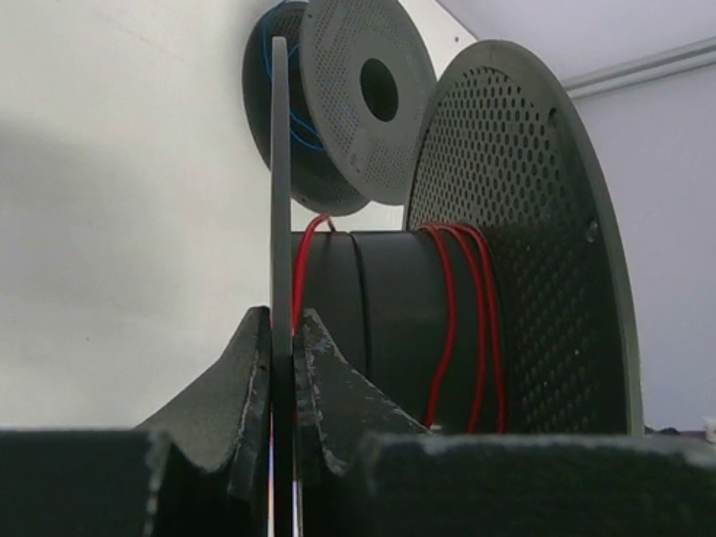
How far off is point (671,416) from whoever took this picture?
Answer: Close to 83.6cm.
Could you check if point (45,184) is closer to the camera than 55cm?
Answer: Yep.
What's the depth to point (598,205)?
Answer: Looks like 13.5cm.
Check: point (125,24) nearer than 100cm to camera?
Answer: Yep.
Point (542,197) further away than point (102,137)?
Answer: Nope.
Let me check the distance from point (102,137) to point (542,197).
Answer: Just about 32.8cm.
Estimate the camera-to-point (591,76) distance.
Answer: The depth is 97.3cm.
